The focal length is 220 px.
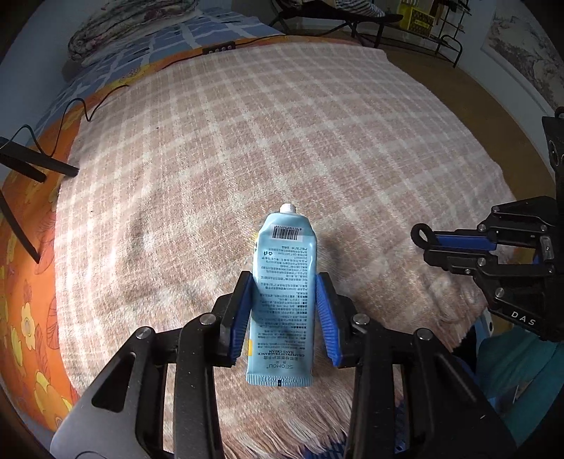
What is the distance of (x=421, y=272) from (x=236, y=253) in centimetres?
19.0

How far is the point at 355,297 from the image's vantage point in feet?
0.591

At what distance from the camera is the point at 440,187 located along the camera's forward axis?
24.2 centimetres

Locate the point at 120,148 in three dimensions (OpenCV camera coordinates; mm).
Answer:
(-238, -110, 239)

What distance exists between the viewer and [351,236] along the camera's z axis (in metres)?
0.203

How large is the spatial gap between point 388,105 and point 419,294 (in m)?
0.316

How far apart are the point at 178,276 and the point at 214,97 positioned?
267 mm

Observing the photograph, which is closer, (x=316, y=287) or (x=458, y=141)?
(x=316, y=287)

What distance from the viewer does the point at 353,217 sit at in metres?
0.212

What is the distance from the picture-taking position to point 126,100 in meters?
0.295

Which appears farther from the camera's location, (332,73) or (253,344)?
(332,73)

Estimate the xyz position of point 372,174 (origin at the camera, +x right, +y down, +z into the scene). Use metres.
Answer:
(0.105, -0.057, 0.236)

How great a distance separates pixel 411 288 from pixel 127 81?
2.306 feet

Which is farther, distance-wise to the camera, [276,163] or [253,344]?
[276,163]

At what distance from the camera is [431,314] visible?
173mm

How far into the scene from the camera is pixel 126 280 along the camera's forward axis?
0.554ft

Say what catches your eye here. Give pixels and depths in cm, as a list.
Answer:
- plaid blanket [246, 141]: 24.4 cm
- light blue tube [283, 282]: 11.2 cm

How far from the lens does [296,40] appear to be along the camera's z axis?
1.471 feet
